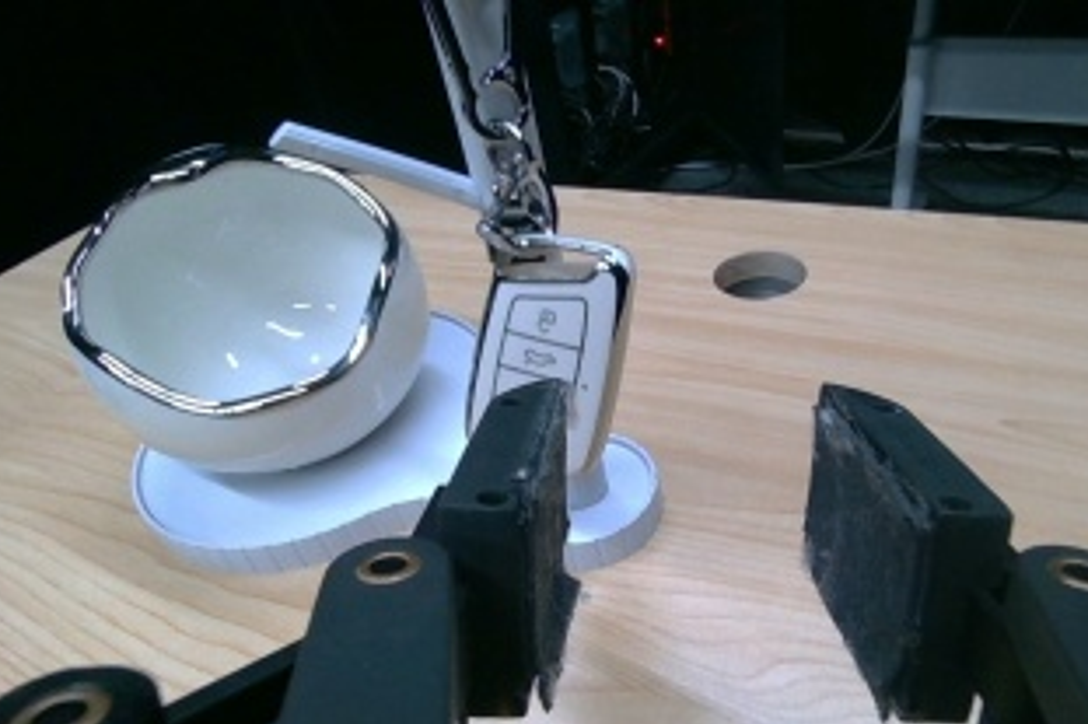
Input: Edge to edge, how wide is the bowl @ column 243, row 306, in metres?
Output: 0.128 metres
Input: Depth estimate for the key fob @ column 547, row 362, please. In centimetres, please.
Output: 19.8 centimetres
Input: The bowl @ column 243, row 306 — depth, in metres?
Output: 0.340 metres
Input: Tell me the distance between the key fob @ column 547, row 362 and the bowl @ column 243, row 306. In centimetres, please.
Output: 21.1 centimetres
